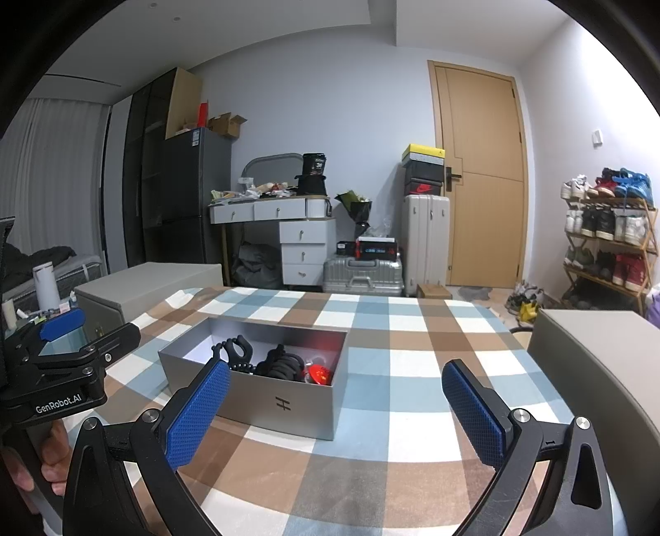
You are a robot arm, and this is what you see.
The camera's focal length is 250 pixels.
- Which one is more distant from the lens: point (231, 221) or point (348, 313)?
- Point (231, 221)
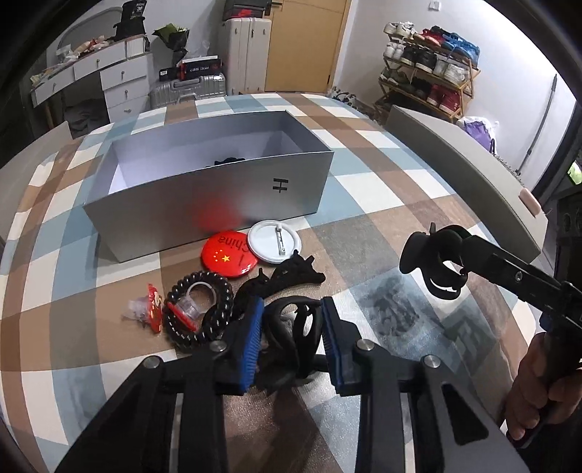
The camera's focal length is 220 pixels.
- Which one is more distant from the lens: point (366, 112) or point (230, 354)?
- Point (366, 112)
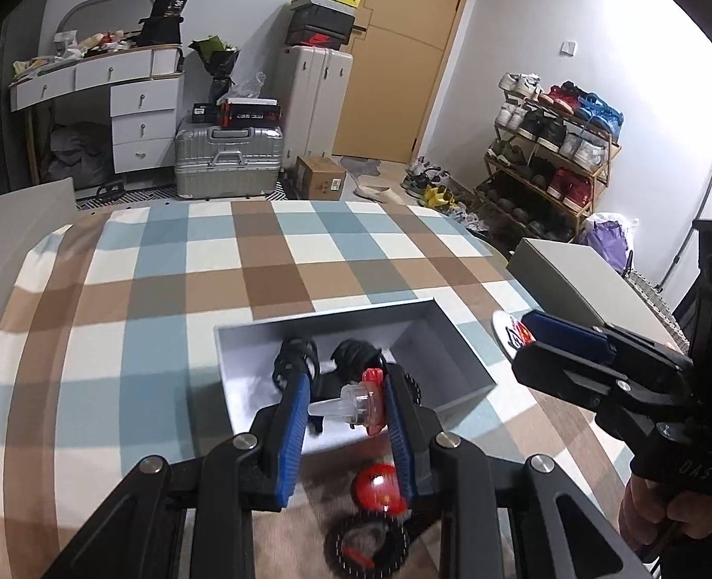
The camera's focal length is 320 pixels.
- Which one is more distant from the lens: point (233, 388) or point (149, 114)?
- Point (149, 114)
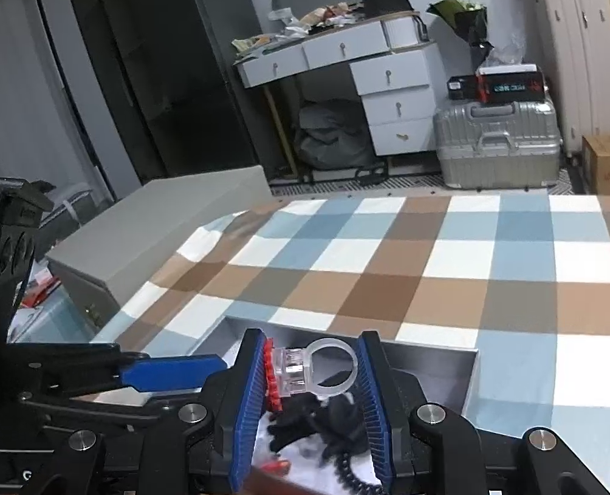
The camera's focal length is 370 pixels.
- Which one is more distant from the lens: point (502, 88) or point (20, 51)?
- Point (20, 51)
